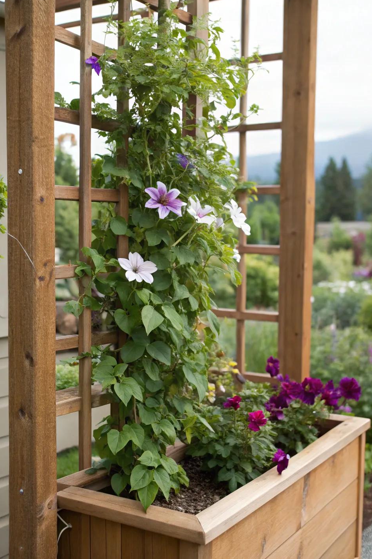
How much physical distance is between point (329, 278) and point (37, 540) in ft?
25.5

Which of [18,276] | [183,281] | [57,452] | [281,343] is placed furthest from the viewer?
[57,452]

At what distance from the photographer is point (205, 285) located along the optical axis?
1780 millimetres

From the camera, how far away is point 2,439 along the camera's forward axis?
91.1 inches

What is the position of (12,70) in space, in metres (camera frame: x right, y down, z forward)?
(-0.41, -0.50, 1.45)

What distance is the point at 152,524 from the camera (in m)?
1.43

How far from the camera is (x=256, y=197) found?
2510mm

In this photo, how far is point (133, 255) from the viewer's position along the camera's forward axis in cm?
159

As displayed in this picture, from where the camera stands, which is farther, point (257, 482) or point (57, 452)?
point (57, 452)

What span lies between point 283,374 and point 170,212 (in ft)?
4.15

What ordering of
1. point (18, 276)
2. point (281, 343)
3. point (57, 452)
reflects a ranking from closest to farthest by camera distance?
point (18, 276)
point (281, 343)
point (57, 452)

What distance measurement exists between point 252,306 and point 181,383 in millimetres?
5470

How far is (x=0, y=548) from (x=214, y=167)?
5.27 feet

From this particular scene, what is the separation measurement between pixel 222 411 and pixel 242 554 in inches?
23.3

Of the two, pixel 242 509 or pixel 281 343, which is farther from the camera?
pixel 281 343

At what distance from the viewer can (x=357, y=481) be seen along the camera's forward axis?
7.80ft

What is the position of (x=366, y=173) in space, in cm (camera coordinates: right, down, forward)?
(413, -242, 1393)

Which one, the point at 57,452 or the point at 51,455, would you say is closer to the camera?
the point at 51,455

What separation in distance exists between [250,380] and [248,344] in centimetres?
93

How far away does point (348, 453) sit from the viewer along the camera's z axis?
2257 millimetres

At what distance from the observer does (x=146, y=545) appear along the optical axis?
1476 mm

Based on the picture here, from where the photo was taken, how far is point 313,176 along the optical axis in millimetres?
2625

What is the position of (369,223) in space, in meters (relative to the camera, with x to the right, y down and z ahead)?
(3.43, -1.05, 11.34)
